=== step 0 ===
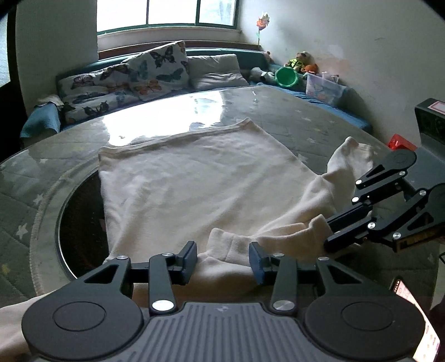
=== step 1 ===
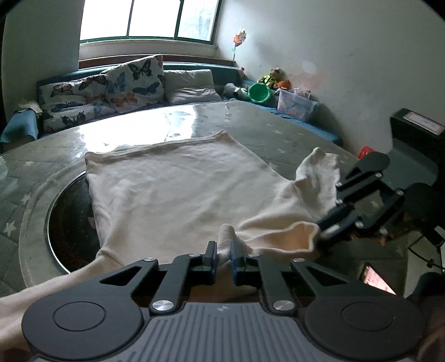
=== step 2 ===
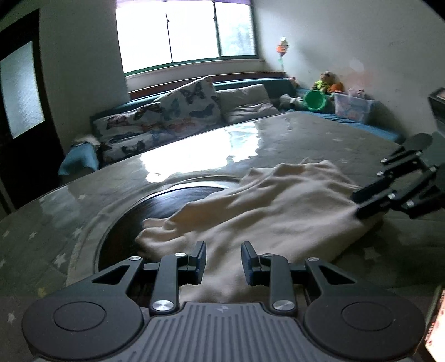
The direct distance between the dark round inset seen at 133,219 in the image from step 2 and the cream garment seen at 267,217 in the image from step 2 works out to 188 mm.
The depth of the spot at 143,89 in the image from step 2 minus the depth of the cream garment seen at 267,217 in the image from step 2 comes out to 1646 mm.
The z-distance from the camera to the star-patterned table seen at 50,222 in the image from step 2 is 289 mm.
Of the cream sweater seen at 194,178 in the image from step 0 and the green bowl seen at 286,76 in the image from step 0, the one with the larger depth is the green bowl.
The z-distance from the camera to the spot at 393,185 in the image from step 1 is 174 mm.
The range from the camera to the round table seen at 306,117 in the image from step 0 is 495 mm.
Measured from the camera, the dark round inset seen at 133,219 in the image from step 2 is 283 mm away.
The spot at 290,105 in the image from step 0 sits 552 mm from the camera.
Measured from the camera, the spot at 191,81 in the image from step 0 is 1712 mm away.
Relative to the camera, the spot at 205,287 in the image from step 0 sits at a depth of 146 mm.
